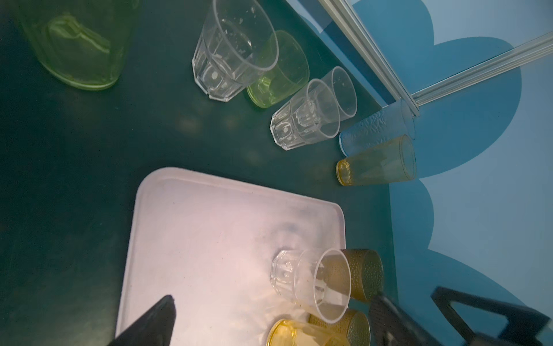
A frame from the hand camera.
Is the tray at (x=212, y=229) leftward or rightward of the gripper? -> Left, that's it.
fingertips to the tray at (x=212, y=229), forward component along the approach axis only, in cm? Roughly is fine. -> 13 centimetres from the fingertips.
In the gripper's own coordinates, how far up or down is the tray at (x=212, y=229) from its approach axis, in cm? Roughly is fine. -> The gripper should go 7 centimetres down.
